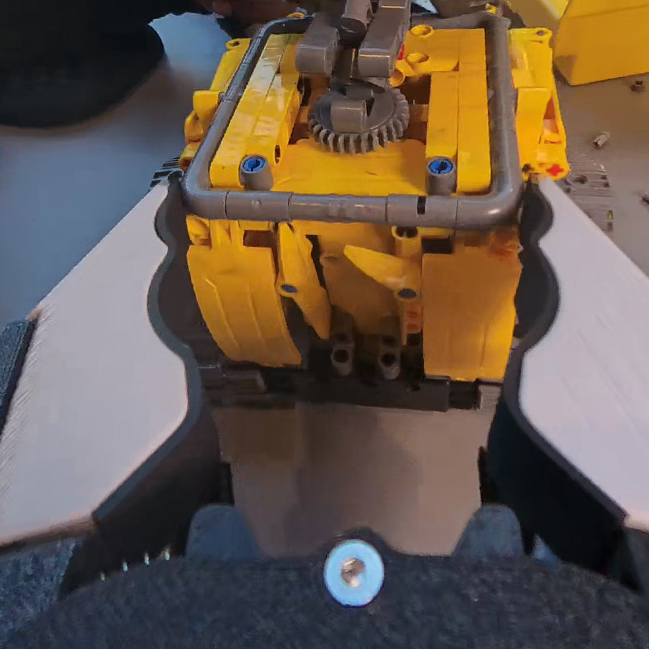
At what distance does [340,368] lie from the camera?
7.15 inches

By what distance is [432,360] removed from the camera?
0.544 ft

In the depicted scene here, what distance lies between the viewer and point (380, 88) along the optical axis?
136mm

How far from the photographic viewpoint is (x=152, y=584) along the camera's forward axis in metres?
0.057

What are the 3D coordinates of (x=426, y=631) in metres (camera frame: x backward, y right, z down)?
(-0.053, 0.010, 0.026)

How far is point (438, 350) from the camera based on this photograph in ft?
0.531

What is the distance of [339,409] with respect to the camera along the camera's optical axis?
22.2 centimetres

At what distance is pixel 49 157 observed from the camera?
34.3 centimetres

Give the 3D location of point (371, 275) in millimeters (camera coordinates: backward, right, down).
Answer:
(-144, 14, -15)

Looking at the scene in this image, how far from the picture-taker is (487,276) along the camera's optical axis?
0.447 feet

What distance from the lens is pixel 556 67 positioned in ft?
1.007
